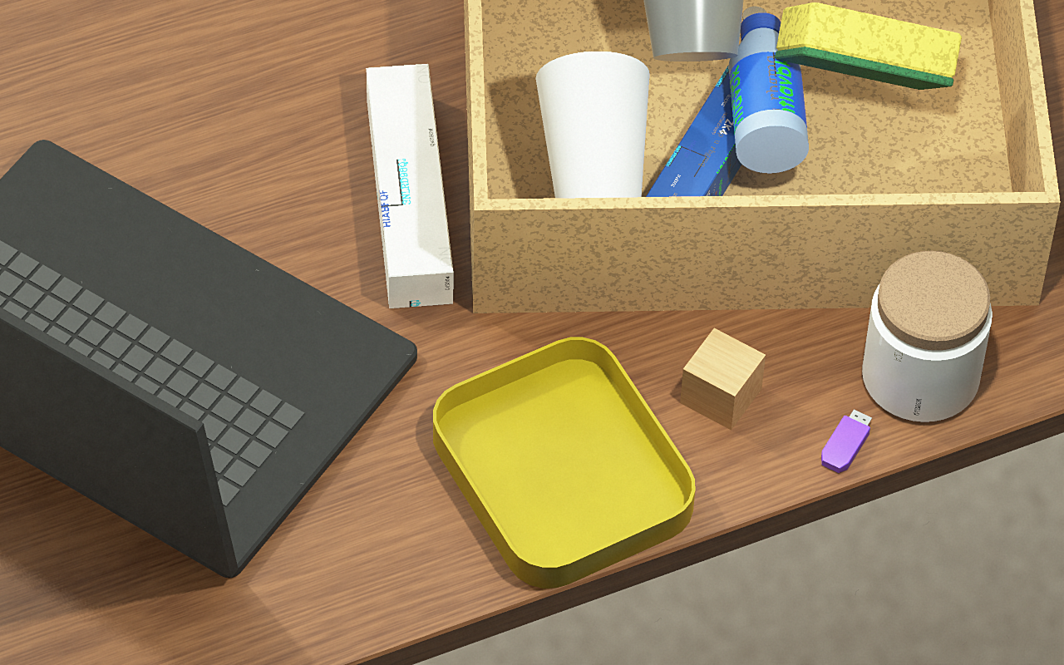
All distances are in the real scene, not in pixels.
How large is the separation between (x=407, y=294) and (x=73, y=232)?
244mm

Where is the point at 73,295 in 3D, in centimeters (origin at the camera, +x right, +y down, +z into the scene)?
(-32.1, -2.6, 284.4)

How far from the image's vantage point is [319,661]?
2.691 m

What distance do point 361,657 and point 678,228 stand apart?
0.369 metres

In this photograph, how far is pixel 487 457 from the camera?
2784 mm

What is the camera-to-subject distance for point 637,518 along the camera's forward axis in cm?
275.8

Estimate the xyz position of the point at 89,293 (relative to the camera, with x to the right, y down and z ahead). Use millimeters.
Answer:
(-310, -27, 2845)

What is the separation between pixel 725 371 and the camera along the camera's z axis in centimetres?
278.3

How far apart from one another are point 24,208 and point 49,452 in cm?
23.3

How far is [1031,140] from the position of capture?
9.296 feet

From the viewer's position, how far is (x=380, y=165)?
9.459ft

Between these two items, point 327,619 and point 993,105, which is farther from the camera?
point 993,105

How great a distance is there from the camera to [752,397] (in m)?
2.815

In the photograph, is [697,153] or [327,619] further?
[697,153]

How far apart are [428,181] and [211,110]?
18.8 centimetres

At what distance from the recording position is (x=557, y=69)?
2846 mm
